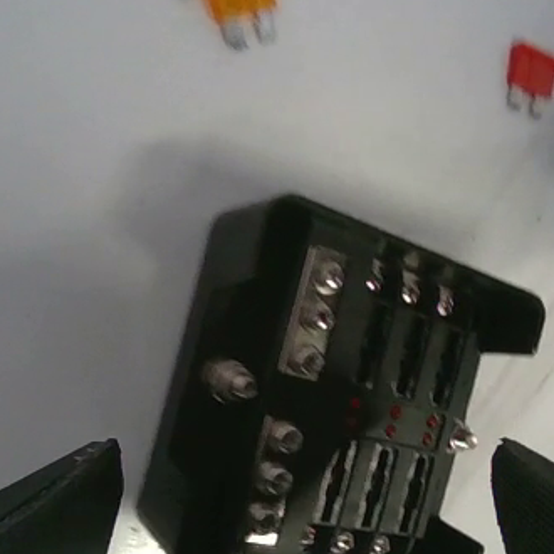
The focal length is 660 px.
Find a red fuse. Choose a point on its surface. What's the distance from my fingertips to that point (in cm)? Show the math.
Where the fingertips would meet: at (277, 449), depth ~ 15.0 cm
Red fuse: at (531, 66), depth ~ 20.5 cm
Ahead = object depth - fingertip depth = 20.5 - 15.0 = 5.5 cm
Right of the fingertips ~ 7.7 cm
Down from the fingertips ~ -11.4 cm
Distance = sqrt(ahead**2 + right**2 + down**2) = sqrt(5.5**2 + 7.7**2 + (-11.4)**2) = 14.8 cm
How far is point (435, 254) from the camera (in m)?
0.16
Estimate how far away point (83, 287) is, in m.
0.15
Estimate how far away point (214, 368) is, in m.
0.15
